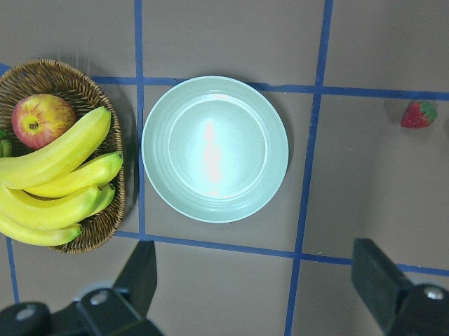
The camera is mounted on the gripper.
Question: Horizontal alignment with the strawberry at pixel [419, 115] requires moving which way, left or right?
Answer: right

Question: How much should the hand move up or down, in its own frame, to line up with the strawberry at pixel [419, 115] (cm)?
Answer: up by 5.2

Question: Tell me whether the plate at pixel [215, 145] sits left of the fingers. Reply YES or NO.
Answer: YES

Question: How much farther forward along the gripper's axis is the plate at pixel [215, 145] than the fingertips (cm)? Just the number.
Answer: 29.4

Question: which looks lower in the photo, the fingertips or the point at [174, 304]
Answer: the point at [174, 304]

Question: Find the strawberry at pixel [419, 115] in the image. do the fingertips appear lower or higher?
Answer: lower

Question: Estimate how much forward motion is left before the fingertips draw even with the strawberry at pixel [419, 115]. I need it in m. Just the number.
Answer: 0.238

